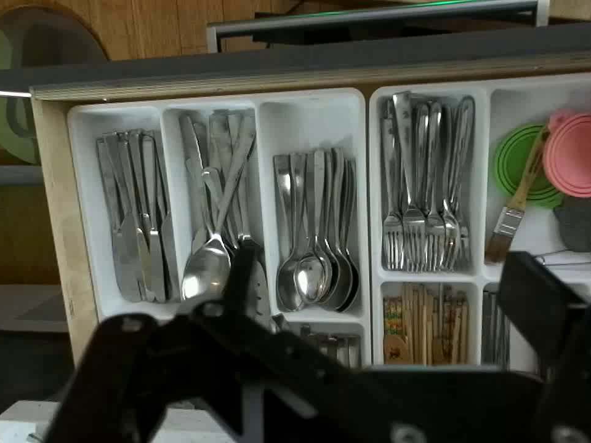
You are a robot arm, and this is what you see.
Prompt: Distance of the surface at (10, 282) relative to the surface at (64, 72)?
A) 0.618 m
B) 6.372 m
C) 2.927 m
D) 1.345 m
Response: D

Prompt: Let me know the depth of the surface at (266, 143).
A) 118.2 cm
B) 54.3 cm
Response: B

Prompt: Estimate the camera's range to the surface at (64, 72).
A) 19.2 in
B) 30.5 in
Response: A

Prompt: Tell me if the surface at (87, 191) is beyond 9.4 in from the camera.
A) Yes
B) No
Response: A

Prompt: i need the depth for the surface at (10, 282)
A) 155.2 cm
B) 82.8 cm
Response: A

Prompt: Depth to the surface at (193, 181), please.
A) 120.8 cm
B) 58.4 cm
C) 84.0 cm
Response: B

